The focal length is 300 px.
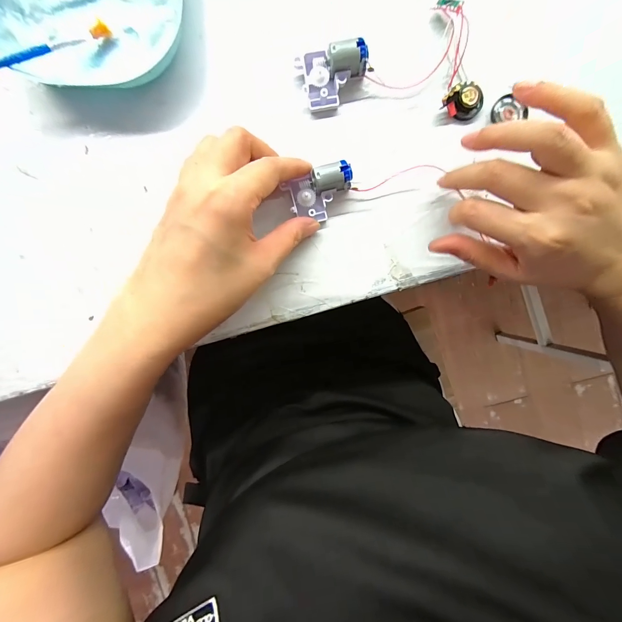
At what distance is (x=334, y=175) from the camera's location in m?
0.209

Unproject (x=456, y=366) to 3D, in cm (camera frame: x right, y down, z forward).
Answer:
(47.1, 17.7, 97.4)

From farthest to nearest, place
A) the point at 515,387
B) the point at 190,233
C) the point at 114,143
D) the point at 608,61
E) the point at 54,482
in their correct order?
1. the point at 515,387
2. the point at 608,61
3. the point at 114,143
4. the point at 54,482
5. the point at 190,233

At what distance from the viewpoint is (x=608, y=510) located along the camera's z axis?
183 millimetres

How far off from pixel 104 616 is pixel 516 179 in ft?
1.197

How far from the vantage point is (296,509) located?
19.1cm

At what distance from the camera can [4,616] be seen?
170mm

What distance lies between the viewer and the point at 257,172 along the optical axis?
0.558ft

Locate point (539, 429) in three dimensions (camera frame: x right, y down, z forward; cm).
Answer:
(77.7, 40.3, 102.5)

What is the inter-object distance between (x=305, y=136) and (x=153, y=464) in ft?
1.747

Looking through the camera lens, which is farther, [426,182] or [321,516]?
[426,182]

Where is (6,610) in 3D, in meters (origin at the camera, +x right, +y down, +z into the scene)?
(-0.173, 0.170, 0.171)

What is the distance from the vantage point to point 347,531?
0.179 metres

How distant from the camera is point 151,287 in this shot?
16.8 centimetres

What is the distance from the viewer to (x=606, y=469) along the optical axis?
0.681 feet

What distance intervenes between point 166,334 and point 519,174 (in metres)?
0.215

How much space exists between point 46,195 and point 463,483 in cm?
35.6

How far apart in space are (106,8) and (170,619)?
0.386 meters

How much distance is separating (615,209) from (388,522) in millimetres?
220

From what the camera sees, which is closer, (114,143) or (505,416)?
(114,143)

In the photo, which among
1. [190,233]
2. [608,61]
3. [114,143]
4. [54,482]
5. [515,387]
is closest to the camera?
[190,233]

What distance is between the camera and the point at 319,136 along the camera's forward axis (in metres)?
0.225

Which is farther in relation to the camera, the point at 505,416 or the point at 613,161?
the point at 505,416
